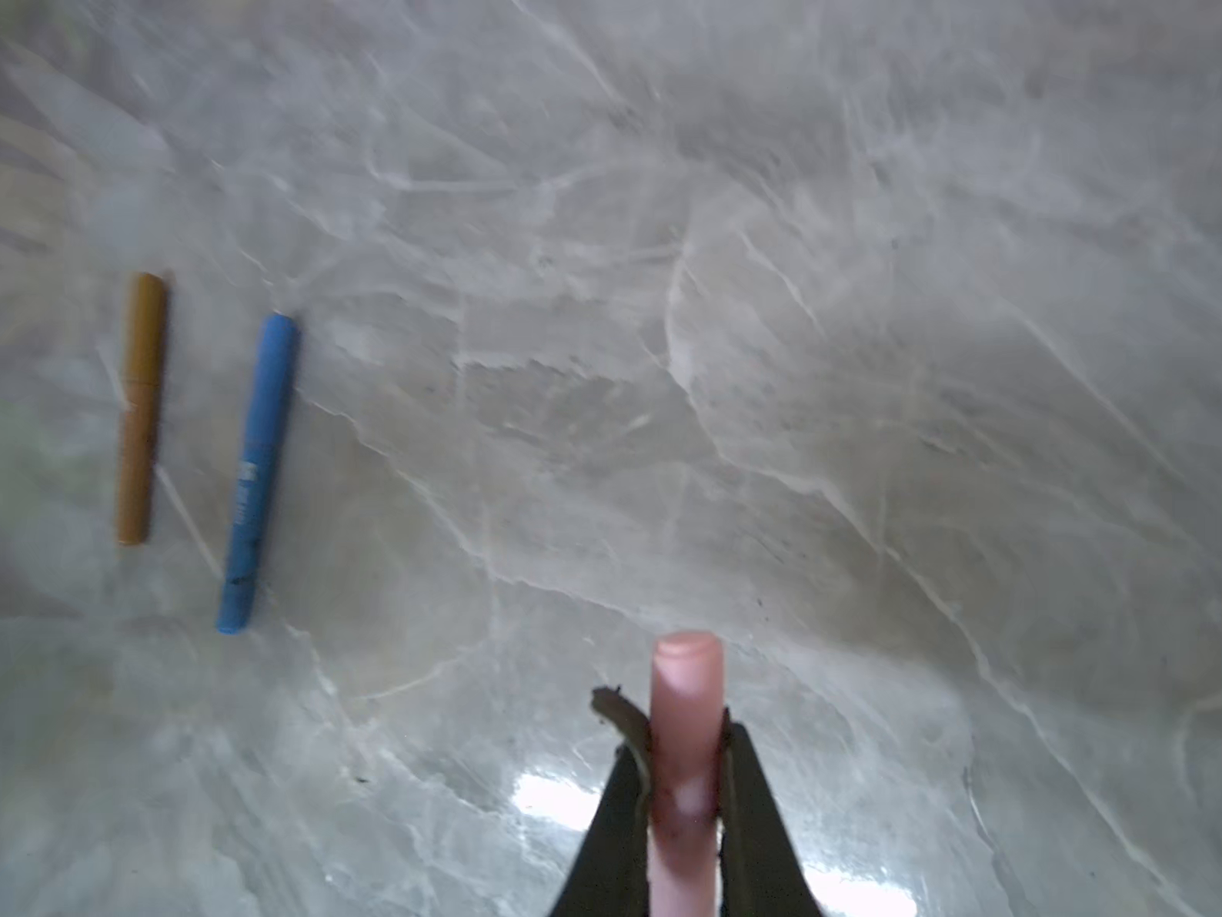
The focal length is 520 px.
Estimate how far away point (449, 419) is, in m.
0.221
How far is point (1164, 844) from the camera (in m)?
0.132
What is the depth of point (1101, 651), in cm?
14.2
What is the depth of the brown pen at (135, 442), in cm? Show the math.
True size ≈ 13.8 cm
Edge pixels: (127, 544), (150, 274)
Size in the image = √((150 − 127)² + (544 − 274)²) = 271 px
Depth = focal length × true size ÷ size in the image = 520 × 13.8 ÷ 271 = 26.5 cm
